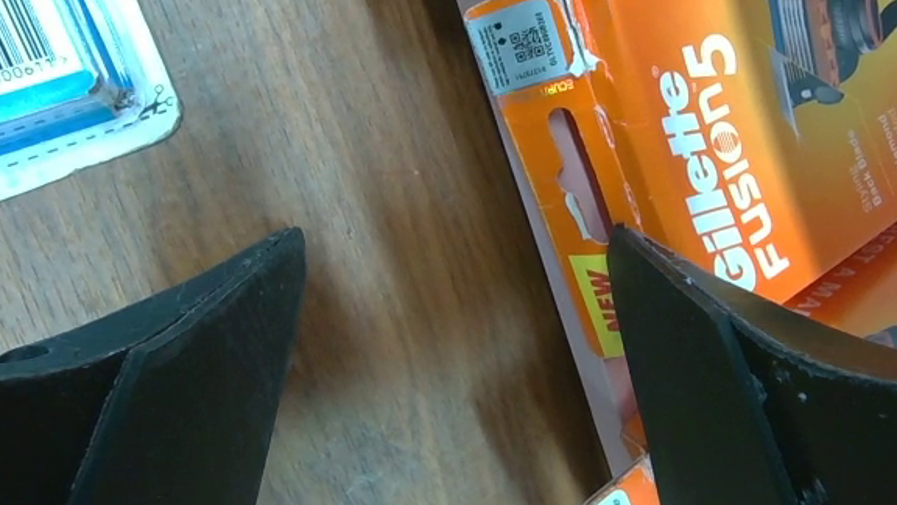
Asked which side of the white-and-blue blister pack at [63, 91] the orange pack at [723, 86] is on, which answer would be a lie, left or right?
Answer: Left.
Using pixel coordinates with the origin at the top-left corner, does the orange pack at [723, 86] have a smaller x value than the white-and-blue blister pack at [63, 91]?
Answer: No.
